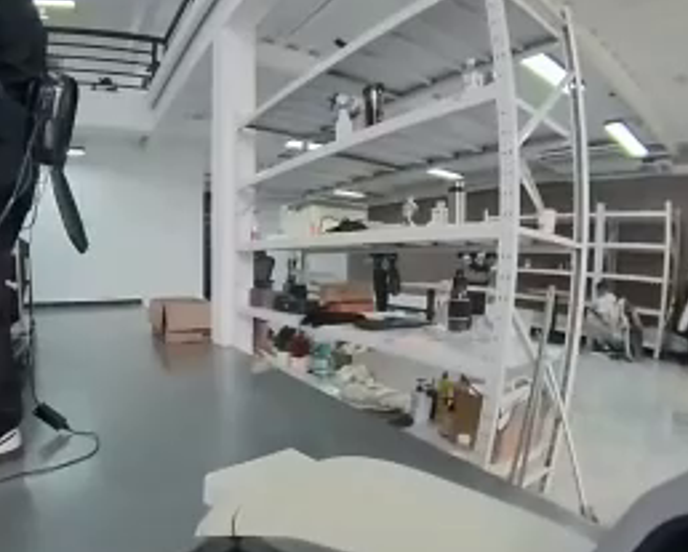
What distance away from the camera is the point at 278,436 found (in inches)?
51.90

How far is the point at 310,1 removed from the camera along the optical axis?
2762mm

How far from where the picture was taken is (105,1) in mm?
5384

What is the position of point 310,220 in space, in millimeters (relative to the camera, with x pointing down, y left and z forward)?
(-297, 169, 2144)

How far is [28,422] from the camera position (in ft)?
3.574

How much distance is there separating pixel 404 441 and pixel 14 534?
1.210m

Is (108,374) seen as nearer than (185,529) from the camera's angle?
No

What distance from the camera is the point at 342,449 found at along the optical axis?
4.127 ft

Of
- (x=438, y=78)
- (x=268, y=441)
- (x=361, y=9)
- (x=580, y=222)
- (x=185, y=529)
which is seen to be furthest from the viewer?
(x=361, y=9)

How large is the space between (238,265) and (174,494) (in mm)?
1905

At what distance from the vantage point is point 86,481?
0.830 m

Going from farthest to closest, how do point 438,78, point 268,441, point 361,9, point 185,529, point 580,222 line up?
1. point 361,9
2. point 438,78
3. point 580,222
4. point 268,441
5. point 185,529

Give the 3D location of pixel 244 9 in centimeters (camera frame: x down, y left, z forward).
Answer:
(-179.6, 56.0, 243.2)

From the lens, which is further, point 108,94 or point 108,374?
point 108,94

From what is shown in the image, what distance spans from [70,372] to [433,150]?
2.165 metres

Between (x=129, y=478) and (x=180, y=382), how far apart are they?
93.2cm

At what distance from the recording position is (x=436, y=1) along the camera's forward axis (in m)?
1.350

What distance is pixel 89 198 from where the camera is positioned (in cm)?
476.3

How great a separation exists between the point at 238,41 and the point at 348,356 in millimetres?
2335

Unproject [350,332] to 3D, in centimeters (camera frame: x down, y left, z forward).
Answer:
(24.0, -3.3, 175.3)

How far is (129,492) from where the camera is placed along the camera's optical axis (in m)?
0.828

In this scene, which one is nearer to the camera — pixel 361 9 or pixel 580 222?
pixel 580 222

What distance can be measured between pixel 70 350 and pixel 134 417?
137.3 centimetres
